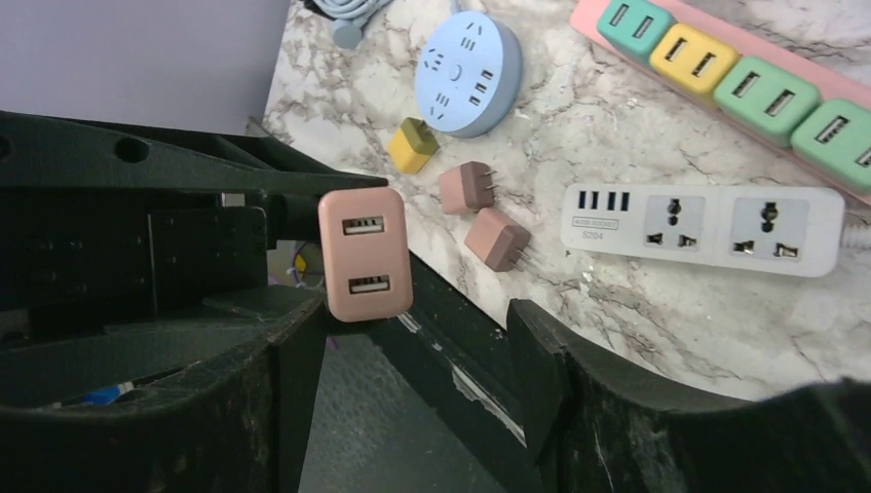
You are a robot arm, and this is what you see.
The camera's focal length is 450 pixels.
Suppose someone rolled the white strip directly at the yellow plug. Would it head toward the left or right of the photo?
left
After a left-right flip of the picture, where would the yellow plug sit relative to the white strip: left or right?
right
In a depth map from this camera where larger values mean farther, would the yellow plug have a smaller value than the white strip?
no
